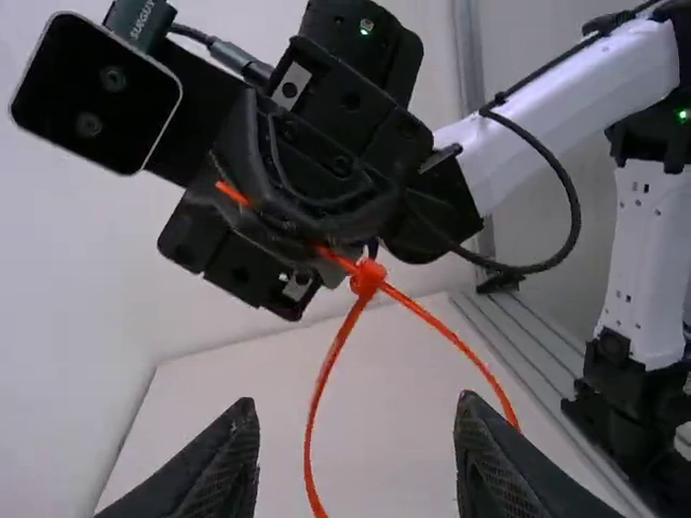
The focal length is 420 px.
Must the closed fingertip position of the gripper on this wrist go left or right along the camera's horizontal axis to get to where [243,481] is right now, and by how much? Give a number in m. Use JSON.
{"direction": "left", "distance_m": 0.023}

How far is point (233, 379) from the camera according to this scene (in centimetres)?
85.4

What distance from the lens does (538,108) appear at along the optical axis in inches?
10.88

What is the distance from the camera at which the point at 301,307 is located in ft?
0.610

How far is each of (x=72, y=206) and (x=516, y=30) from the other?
36.53 inches

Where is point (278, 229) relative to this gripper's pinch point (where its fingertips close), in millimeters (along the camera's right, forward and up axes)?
(-19, 7, 43)

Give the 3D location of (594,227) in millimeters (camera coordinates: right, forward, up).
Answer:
(603, 1053, 91)

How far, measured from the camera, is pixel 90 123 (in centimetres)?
14.4

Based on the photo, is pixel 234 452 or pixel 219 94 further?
pixel 219 94

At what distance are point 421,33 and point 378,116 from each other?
76.2cm

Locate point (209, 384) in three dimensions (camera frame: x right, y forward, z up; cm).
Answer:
(-29.5, 85.5, -24.8)

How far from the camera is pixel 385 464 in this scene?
0.589 meters

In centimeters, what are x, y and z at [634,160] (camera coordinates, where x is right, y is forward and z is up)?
(24.1, 36.0, 8.9)

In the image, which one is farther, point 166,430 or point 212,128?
point 166,430

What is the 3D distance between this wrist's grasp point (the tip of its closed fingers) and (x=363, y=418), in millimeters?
627

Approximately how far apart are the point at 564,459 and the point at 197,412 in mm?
615

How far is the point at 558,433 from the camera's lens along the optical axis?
0.578 m

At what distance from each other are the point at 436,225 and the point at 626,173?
232 millimetres

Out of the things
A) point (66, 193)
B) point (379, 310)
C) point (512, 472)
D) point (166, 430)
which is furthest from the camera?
point (379, 310)

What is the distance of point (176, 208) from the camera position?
0.158 m

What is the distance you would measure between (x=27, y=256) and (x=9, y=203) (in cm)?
8.6

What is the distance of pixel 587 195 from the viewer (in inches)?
39.94

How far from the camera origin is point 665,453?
452 mm

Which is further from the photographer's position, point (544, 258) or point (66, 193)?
point (544, 258)

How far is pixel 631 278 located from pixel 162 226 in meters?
0.811

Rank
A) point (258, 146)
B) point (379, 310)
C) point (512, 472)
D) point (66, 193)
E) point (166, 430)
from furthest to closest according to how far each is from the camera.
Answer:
point (379, 310), point (66, 193), point (166, 430), point (258, 146), point (512, 472)

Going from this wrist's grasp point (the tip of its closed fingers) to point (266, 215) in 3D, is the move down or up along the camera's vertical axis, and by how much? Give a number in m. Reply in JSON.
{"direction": "up", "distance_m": 0.046}
